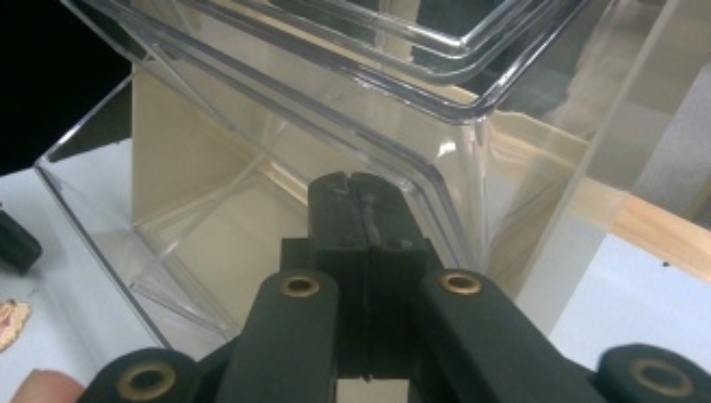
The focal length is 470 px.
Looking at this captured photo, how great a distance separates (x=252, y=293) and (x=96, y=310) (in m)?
0.098

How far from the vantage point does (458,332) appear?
0.068 m

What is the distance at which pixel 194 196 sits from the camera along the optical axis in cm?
36.3

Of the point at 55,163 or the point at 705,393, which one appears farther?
the point at 55,163

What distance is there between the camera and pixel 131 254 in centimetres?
31.7

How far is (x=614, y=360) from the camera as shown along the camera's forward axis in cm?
6.4

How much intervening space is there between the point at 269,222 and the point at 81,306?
0.456ft

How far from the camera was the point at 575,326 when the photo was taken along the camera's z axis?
1.001 ft

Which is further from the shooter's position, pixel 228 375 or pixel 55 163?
pixel 55 163

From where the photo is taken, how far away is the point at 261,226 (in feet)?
1.137

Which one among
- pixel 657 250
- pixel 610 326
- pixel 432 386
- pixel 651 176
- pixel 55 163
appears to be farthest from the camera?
pixel 651 176

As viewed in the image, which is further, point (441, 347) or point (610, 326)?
point (610, 326)

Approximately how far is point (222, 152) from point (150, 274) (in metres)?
0.111

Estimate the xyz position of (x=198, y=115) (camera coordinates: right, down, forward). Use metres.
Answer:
(-0.114, -0.062, 0.335)

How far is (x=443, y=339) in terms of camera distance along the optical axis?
71 millimetres

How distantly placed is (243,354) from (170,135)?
29.7 cm

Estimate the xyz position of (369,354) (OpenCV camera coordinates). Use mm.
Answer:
(3, 29, 89)

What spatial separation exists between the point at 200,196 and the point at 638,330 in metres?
0.318

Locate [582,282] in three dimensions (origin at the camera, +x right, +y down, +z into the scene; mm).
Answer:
(155, 56, 336)

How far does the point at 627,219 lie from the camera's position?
42.9 centimetres

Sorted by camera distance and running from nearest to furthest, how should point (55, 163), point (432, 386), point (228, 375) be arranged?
point (228, 375) < point (432, 386) < point (55, 163)

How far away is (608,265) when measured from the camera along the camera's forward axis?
35.2 cm

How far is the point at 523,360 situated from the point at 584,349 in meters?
0.265
